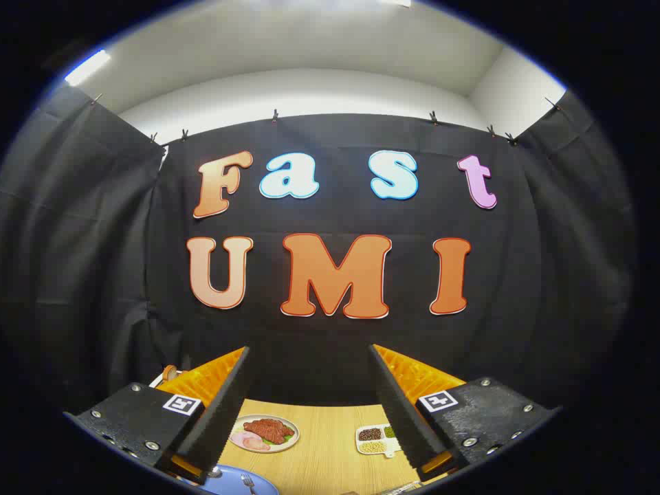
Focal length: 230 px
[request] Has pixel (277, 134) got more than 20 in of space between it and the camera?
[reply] yes
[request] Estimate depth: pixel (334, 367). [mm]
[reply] 682 mm
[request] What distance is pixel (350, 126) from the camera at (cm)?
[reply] 81.1 cm
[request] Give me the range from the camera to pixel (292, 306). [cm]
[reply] 72.8 cm
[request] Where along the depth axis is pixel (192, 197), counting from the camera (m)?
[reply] 0.844 m
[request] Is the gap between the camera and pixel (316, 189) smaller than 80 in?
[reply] yes
